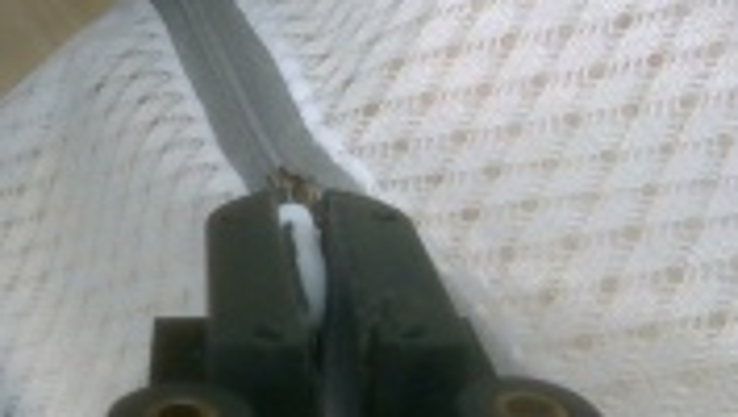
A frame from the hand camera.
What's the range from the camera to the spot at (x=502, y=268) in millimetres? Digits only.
150

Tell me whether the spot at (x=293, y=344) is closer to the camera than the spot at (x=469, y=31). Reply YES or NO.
YES.

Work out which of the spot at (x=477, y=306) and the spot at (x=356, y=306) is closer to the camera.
spot at (x=356, y=306)

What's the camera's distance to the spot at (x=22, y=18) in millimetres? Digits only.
187

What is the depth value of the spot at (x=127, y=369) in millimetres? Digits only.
154

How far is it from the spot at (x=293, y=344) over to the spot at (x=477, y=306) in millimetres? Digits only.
76

